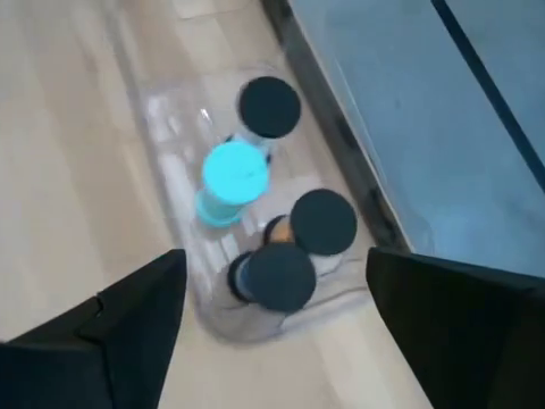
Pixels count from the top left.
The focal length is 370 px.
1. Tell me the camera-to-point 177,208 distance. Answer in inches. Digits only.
12.9
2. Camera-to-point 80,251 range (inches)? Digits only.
11.7
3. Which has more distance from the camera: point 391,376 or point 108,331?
point 391,376
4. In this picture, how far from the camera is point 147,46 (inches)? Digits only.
14.0
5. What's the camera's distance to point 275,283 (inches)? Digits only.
9.0
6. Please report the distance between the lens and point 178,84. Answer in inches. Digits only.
13.9
